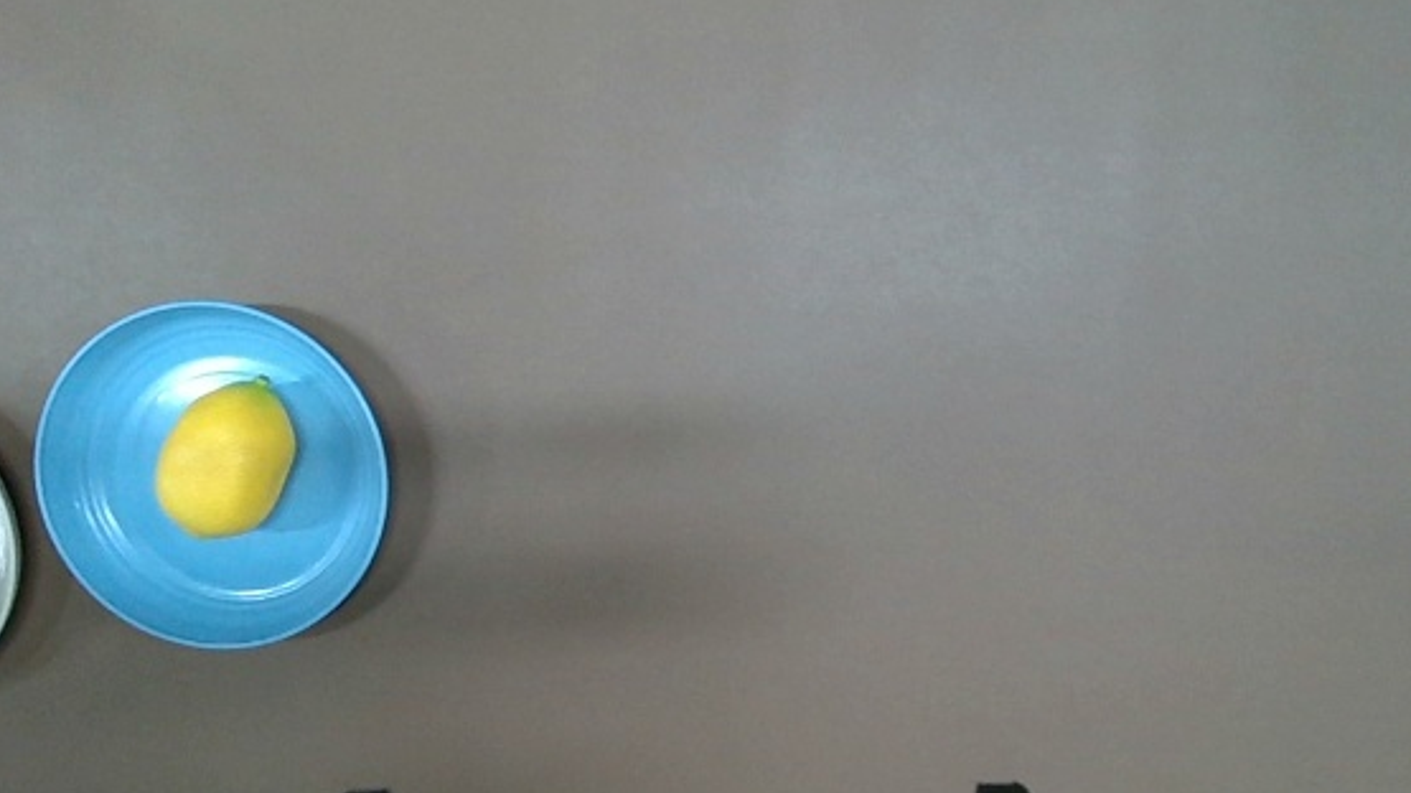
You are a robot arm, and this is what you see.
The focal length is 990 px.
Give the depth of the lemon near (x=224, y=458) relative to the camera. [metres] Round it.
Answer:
approx. 0.51 metres
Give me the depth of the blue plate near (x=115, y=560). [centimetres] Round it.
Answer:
approx. 56 centimetres
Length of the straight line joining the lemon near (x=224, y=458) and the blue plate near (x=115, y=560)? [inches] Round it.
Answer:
approx. 5 inches
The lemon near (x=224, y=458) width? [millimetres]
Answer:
approx. 80 millimetres
